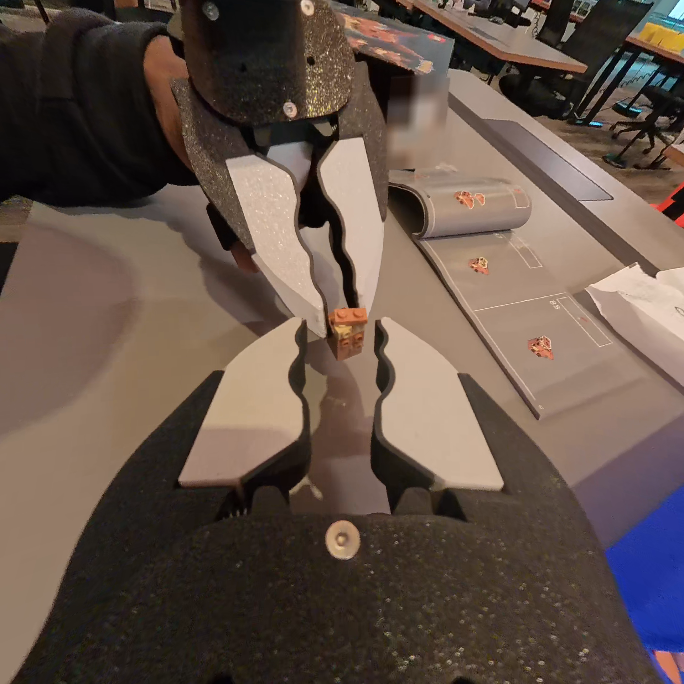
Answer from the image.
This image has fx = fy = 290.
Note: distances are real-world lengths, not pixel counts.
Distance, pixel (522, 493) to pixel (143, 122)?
Roughly 27.2 centimetres in a straight line.

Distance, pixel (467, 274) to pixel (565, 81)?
Roughly 298.9 centimetres in a straight line.

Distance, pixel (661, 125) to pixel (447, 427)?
Roughly 592.3 centimetres in a straight line.

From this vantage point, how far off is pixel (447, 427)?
7.6 centimetres from the camera.

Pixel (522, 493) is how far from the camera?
Close to 6.1 centimetres.

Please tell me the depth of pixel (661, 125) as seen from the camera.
Looks like 356.8 centimetres.

